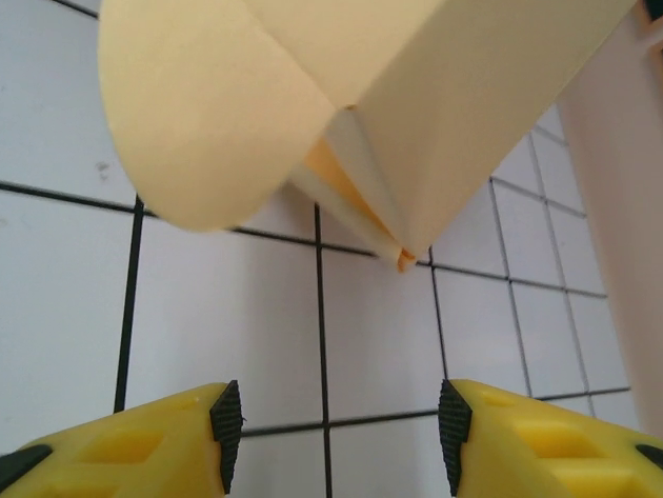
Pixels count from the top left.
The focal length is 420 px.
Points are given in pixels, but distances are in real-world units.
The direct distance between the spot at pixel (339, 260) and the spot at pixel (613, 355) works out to 36.6 cm.
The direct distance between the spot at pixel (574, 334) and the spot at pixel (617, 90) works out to 34.4 cm.
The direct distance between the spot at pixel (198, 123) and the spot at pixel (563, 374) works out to 40.3 cm.
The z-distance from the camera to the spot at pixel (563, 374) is 36.9 cm.
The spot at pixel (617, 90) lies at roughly 53.5 cm from the camera.
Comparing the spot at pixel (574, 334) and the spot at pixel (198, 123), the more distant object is the spot at pixel (574, 334).
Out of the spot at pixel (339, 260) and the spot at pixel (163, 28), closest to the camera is the spot at pixel (163, 28).
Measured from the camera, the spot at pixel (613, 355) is 44.0 cm away.
